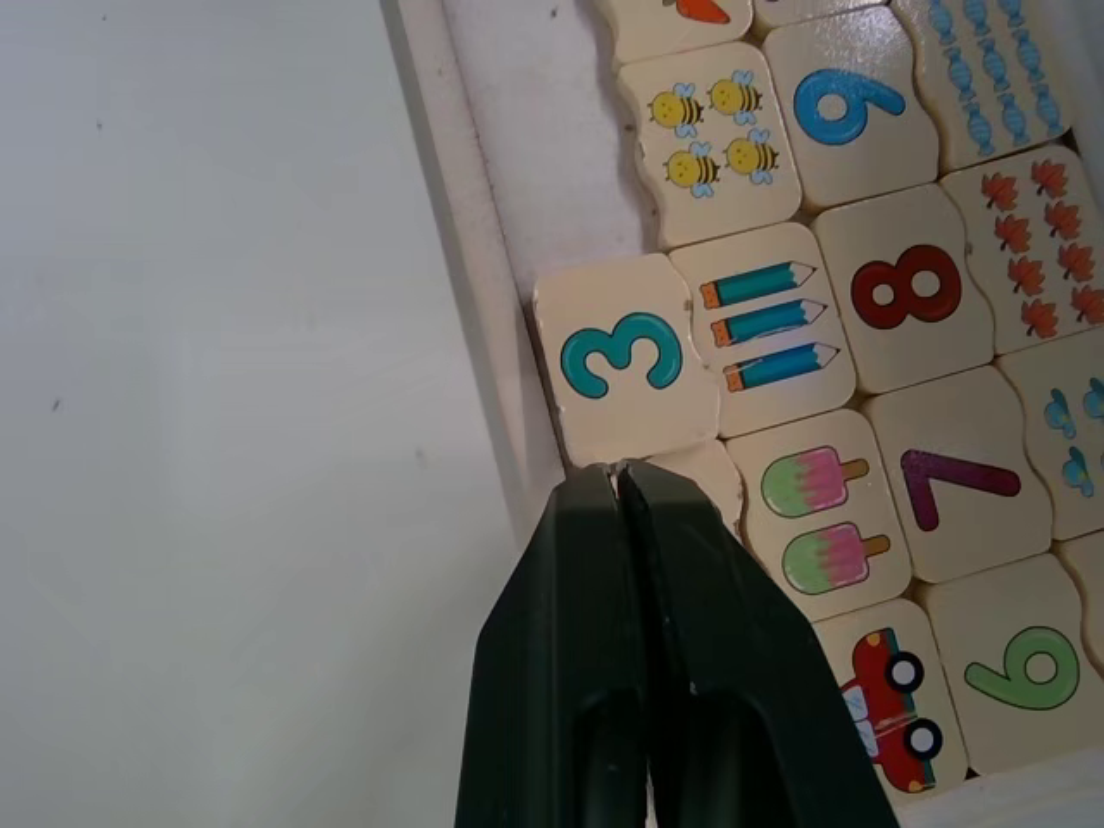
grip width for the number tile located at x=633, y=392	1.0 inches
